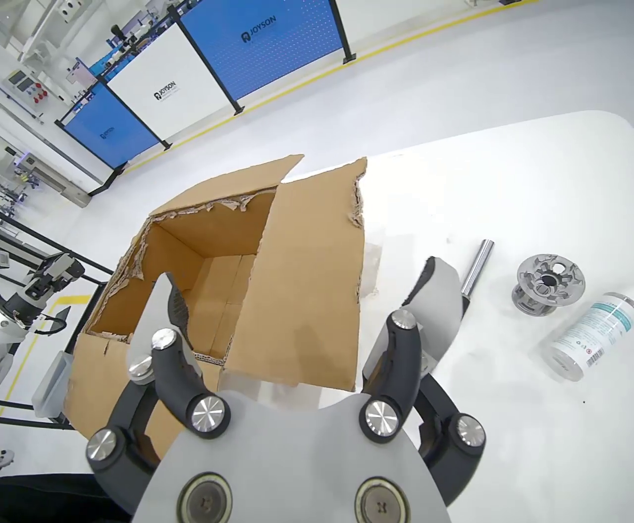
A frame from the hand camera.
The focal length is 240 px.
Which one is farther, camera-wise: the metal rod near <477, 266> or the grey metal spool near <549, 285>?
The metal rod

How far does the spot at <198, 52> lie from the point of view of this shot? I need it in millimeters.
2438 mm

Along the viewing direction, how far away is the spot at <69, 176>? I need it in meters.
3.64 m

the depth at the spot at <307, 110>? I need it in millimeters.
2195 mm

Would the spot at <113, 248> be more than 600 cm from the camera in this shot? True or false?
False

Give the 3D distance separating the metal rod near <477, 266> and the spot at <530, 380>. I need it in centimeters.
14 cm

